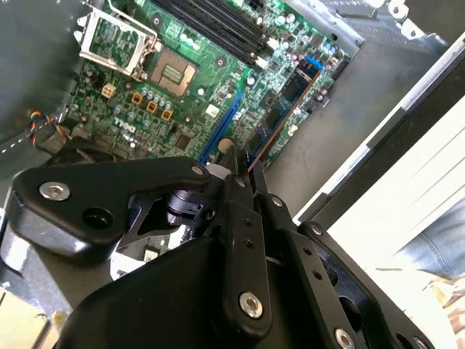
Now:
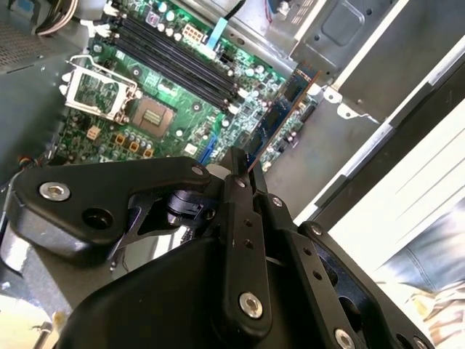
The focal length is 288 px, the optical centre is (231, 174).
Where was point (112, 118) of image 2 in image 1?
[129, 73]
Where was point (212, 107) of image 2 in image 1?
[237, 63]
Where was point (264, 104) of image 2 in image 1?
[294, 57]
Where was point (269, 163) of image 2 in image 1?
[296, 127]
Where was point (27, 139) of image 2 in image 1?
[38, 88]
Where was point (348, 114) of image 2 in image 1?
[413, 33]
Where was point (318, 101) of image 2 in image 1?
[351, 55]
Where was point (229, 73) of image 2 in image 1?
[258, 21]
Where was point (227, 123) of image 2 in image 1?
[252, 81]
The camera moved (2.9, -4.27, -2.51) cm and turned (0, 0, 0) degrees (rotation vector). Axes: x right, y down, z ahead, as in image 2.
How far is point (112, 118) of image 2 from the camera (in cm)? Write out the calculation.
Match in image 1: (129, 73)
Lens distortion: small
Without the rotation = (129, 73) rotated by (0, 0, 0) degrees = (129, 73)
Disparity in y = 73 - 118 = -45 px
Pixels from centre = 73 - 174 = -101 px
Depth = (focal length * move down - pixels from centre * move ahead) / disparity = (288 * (-4.27) - (-101) * (-2.51)) / (-45) = (-1229.76 - 253.51) / (-45) = -1483.27 / (-45) = 33.0 cm
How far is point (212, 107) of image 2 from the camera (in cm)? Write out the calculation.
Match in image 1: (237, 63)
Lens distortion: small
Without the rotation = (237, 63) rotated by (0, 0, 0) degrees = (237, 63)
Disparity in y = 63 - 107 = -44 px
Pixels from centre = 63 - 174 = -111 px
Depth = (focal length * move down - pixels from centre * move ahead) / disparity = (288 * (-4.27) - (-111) * (-2.51)) / (-44) = (-1229.76 - 278.61) / (-44) = -1508.37 / (-44) = 34.3 cm
